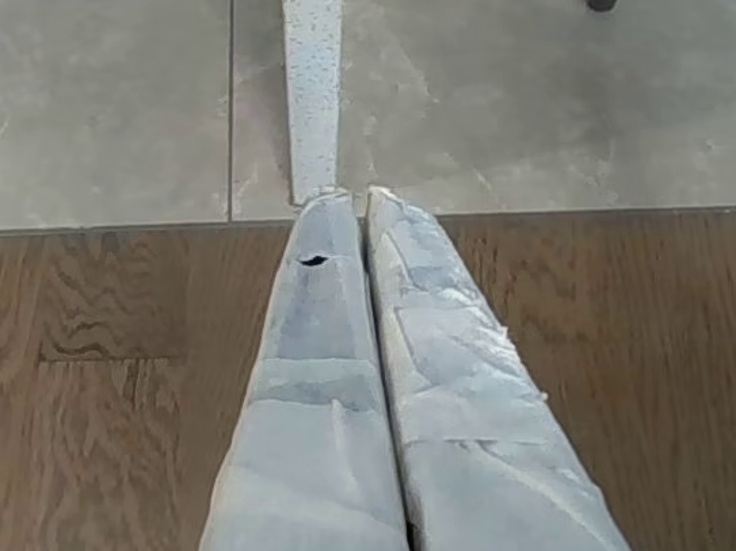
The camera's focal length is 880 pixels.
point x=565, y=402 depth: 0.772 metres
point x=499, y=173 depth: 0.871 metres
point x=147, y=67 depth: 0.905 metres
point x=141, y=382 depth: 0.749 metres
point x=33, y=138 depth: 0.856 metres
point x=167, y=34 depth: 0.926 metres
